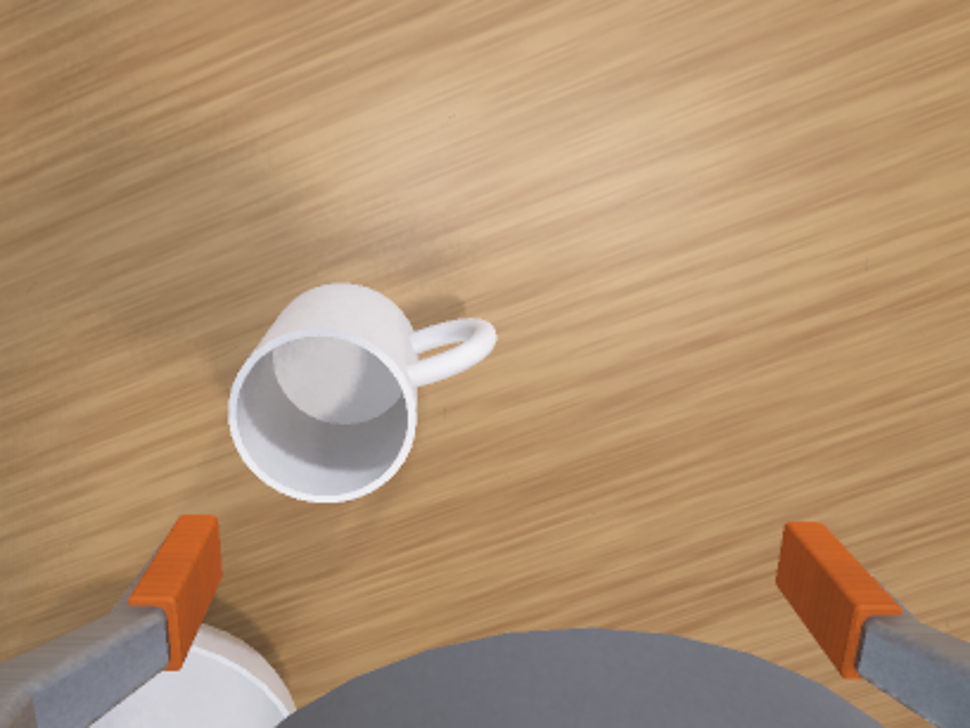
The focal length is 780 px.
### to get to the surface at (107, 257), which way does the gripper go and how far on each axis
The fingertips will meet the surface at (107, 257) after a gripper-frame move of 161 mm left, 16 mm up and 220 mm forward.

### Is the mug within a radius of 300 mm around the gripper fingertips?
yes

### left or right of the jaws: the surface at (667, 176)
Relative to my fingers, the surface at (667, 176) is on my right.

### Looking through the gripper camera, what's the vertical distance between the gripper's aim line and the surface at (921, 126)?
For the arm to point straight at the surface at (921, 126), its up/down shift in the gripper's own frame is 73 mm up.

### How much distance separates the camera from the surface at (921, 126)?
The z-distance from the camera to the surface at (921, 126) is 340 mm.

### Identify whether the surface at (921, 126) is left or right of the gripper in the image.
Horizontally, the surface at (921, 126) is offset from the gripper to the right.

